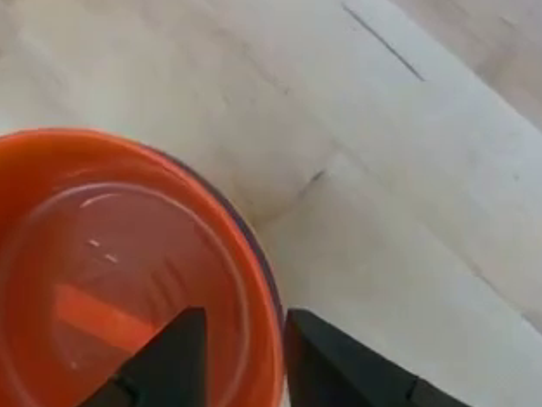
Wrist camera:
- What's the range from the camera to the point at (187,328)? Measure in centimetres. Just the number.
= 9.4
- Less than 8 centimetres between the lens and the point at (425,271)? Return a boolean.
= False
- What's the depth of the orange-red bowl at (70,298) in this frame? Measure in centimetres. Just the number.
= 16.9
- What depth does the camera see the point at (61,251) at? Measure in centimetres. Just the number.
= 16.7
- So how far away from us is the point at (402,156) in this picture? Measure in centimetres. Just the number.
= 18.9
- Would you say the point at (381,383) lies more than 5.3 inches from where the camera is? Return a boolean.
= False
